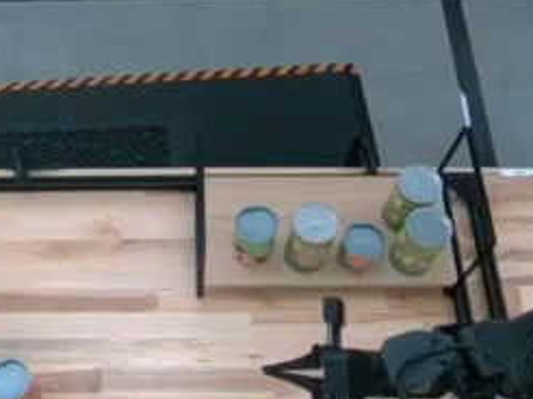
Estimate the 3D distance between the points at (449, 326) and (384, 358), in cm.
8.1
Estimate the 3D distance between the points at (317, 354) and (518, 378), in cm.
28.4
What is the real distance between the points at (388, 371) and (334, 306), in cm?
9.7
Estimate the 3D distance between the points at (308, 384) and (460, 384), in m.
0.170
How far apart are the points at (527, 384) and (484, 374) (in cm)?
16.7
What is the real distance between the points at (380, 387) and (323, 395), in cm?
7.0
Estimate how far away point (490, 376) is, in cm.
76.3
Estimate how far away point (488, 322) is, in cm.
77.2
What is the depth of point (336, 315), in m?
0.822
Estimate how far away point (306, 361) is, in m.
0.835
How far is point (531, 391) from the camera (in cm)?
89.9
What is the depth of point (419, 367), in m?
0.714
